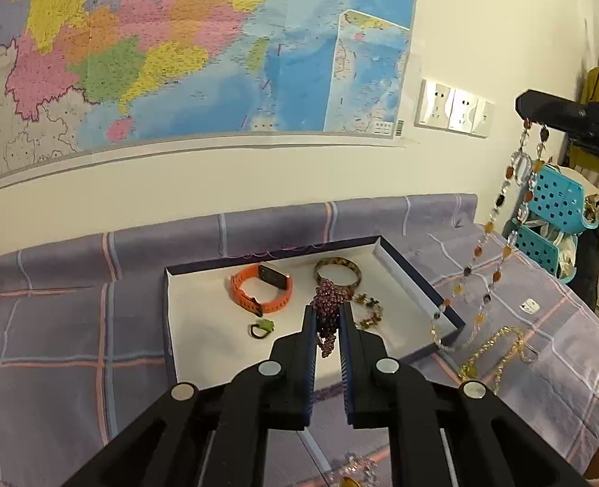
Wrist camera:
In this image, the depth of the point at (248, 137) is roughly 13.7 inches.
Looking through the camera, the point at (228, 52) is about 10.8 inches away.
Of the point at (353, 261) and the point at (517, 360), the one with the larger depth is the point at (353, 261).
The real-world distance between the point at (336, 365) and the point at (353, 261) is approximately 6.6 inches.
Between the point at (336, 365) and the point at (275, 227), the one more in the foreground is the point at (336, 365).
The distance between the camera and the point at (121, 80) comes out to 9.5 inches.
